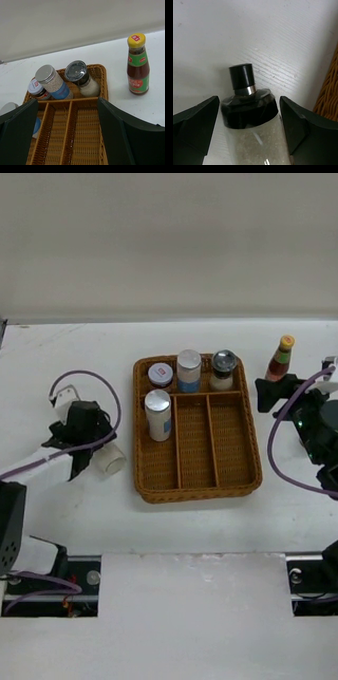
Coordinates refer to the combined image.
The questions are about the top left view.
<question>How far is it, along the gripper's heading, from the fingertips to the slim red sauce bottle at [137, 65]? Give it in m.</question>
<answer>It's 0.140 metres.</answer>
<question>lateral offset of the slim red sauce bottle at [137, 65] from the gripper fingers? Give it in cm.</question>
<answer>Just about 15.2 centimetres right.</answer>
